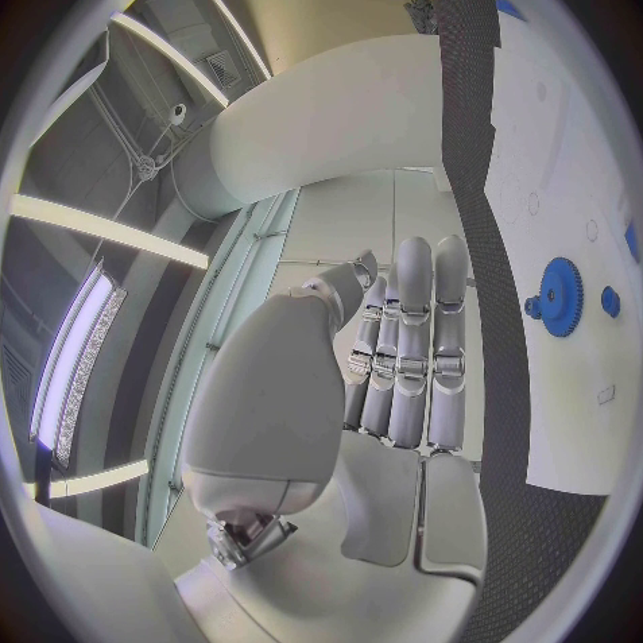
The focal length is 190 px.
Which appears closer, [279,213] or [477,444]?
[477,444]

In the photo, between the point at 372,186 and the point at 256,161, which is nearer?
the point at 256,161

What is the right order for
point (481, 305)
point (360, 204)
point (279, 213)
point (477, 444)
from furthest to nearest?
1. point (279, 213)
2. point (360, 204)
3. point (477, 444)
4. point (481, 305)

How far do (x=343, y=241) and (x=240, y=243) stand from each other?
1205mm

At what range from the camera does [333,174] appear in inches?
45.10

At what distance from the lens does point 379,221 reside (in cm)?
130.0

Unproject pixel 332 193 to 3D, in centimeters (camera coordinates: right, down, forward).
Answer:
(10.2, -99.6, 162.2)

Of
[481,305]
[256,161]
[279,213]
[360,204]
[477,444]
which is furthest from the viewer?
[279,213]

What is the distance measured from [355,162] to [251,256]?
1.380m

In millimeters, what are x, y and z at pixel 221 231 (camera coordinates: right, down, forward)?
(-1047, -760, 1681)

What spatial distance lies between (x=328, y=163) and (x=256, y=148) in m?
0.539

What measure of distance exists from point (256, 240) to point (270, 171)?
0.909 metres

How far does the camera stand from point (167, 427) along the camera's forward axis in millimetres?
1125

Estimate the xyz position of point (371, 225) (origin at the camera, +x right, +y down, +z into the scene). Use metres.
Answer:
(0.381, -0.590, 1.310)

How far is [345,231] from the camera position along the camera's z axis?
1.374 meters

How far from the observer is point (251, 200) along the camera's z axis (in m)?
1.462

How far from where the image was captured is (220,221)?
176.3 cm

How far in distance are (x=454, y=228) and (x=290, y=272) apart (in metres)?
1.287

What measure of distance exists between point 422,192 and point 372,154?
24.86 inches

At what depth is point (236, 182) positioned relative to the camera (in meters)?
1.321

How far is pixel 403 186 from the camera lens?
1.366m

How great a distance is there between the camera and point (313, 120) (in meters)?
0.872

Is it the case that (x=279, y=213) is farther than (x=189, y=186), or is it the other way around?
(x=279, y=213)
